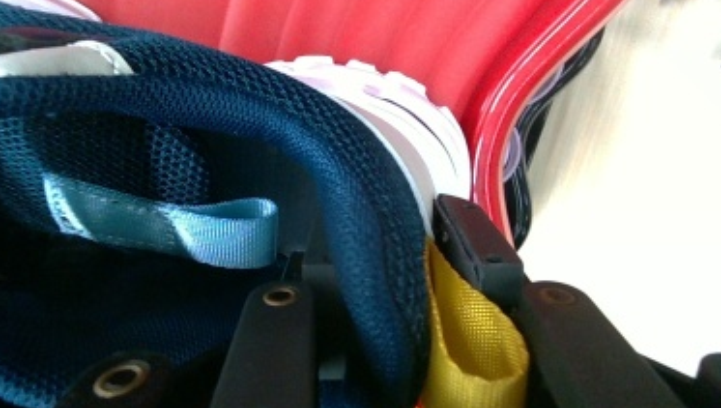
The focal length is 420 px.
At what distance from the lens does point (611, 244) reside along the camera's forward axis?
0.430m

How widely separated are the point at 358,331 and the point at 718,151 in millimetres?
455

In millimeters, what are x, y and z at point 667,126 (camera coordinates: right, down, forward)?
(289, -73, 394)

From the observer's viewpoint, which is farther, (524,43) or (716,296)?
(716,296)

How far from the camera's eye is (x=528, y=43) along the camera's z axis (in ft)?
0.487

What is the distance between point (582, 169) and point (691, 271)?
140 millimetres

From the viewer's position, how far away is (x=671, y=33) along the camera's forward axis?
38.1 cm

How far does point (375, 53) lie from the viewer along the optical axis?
16.1 cm

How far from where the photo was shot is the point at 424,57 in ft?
0.525

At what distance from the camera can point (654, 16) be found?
1.257 ft

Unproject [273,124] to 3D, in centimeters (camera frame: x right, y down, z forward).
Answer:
(-1.7, -1.5, 8.0)

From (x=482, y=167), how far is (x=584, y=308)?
94mm

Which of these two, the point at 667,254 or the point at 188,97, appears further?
the point at 667,254

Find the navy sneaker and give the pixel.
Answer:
(188, 223)

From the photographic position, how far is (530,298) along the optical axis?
74 millimetres

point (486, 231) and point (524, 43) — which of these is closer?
point (486, 231)

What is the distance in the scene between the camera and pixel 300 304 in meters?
0.071

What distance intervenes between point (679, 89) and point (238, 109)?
17.71 inches
